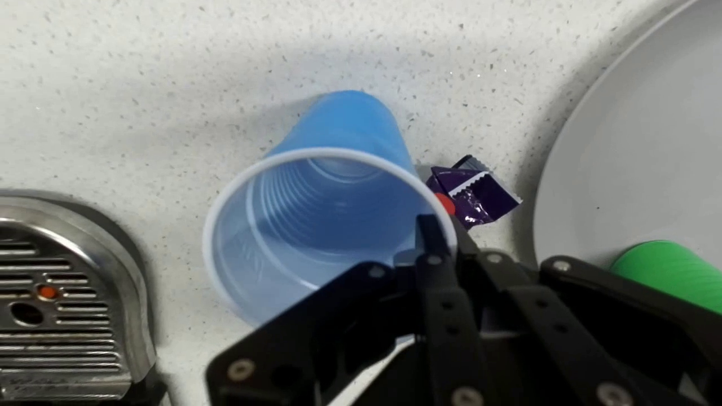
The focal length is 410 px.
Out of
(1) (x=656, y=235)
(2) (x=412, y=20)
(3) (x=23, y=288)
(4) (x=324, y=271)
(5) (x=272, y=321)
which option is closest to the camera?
(5) (x=272, y=321)

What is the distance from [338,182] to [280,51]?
0.260 feet

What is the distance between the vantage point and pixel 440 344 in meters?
0.082

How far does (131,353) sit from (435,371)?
274 mm

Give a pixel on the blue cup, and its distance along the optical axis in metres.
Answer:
(339, 203), 0.228 metres

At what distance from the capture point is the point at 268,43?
0.733ft

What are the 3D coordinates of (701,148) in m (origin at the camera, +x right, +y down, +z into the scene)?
(0.204, -0.030, 0.249)

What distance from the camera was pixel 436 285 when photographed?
0.360 feet

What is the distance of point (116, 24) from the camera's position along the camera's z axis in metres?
0.219

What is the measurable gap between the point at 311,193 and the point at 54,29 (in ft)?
0.533

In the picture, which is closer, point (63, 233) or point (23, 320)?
point (63, 233)

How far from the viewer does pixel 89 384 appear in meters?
0.286

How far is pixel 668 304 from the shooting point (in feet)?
0.339

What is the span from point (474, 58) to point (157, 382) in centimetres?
33.8

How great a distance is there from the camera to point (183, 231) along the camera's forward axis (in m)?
0.280

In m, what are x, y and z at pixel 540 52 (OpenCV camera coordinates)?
(0.096, -0.080, 0.226)

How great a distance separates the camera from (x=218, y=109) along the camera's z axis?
240 mm
